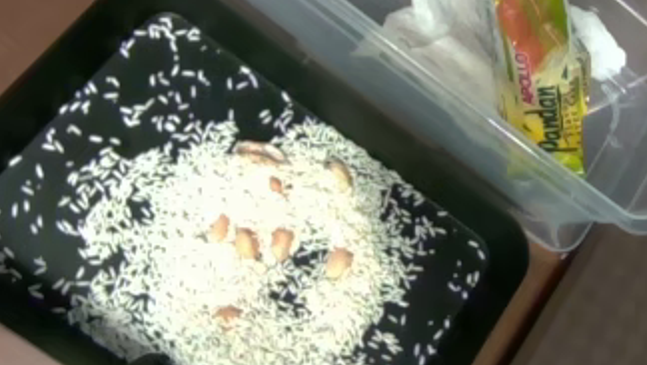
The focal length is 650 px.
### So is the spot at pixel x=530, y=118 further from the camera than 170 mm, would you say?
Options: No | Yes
Yes

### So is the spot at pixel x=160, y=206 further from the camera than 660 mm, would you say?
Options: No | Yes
No

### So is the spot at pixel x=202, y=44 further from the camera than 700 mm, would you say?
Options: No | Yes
No

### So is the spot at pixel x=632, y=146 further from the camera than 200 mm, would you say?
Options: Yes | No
Yes

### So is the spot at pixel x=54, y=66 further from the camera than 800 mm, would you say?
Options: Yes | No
No

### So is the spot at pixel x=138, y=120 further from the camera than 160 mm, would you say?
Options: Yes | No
Yes

